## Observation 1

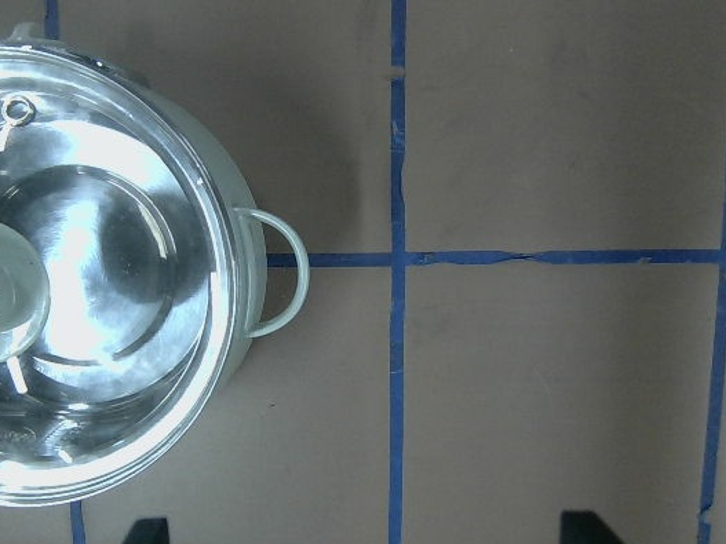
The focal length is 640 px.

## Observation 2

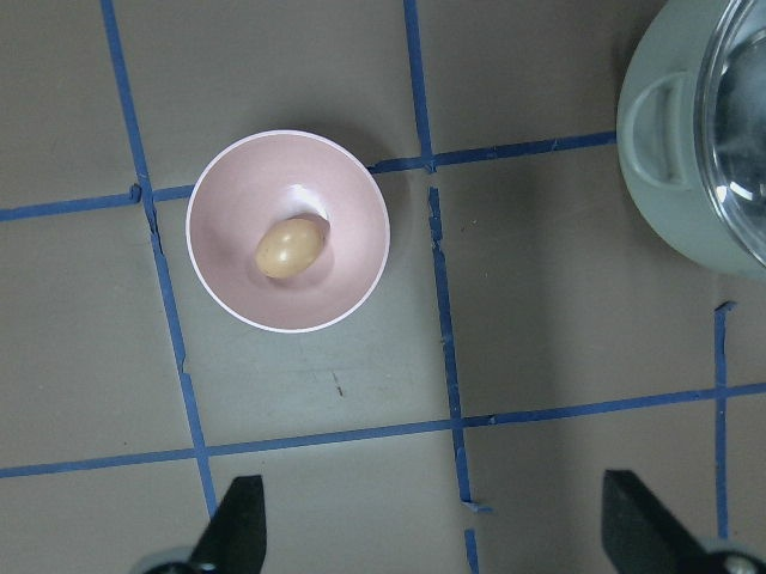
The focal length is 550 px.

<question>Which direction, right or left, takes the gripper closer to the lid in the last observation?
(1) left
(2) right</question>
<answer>(2) right</answer>
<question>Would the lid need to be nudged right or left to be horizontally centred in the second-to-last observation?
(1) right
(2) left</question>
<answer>(1) right</answer>
